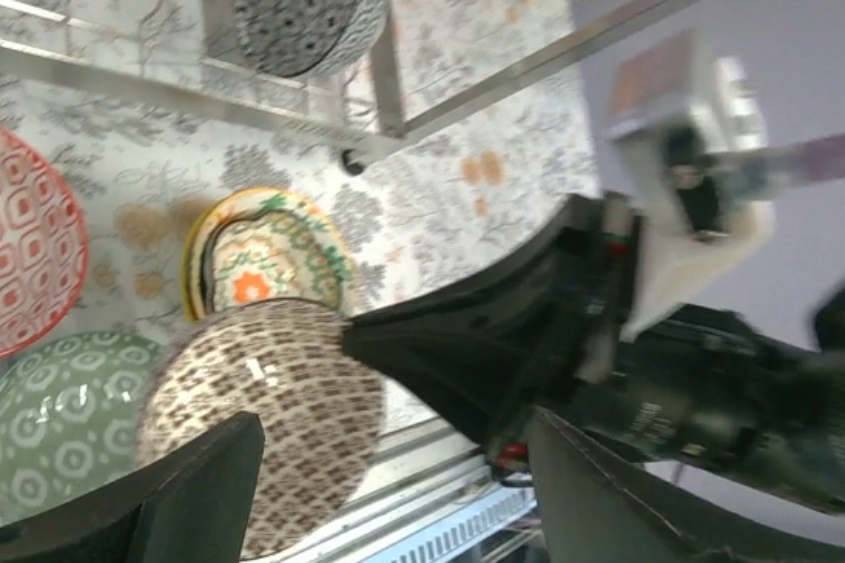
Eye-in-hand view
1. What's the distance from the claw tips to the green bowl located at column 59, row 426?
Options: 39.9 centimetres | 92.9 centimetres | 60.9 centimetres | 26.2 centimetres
26.2 centimetres
